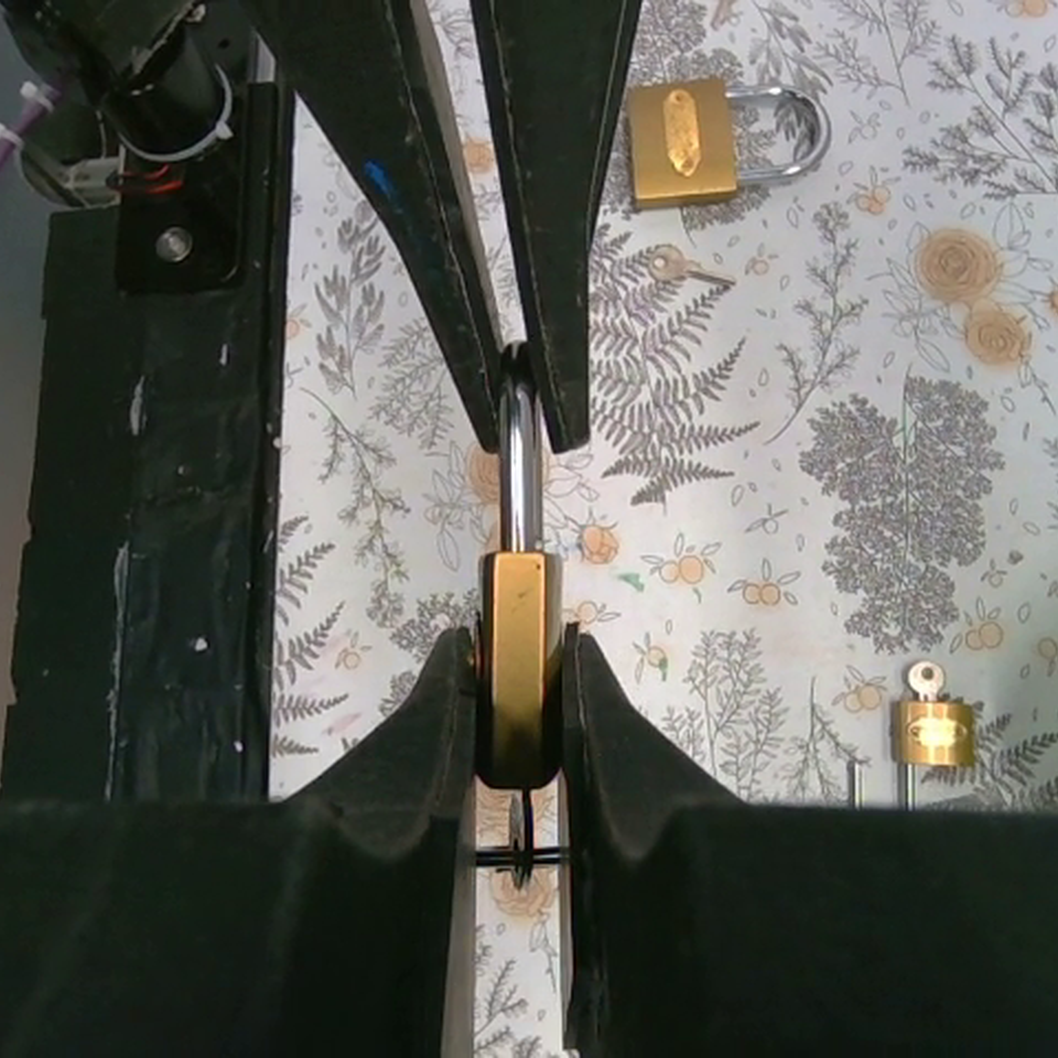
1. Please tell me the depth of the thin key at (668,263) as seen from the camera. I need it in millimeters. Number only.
431
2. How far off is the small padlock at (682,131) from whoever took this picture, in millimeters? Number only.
429
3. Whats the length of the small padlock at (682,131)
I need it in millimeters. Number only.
99
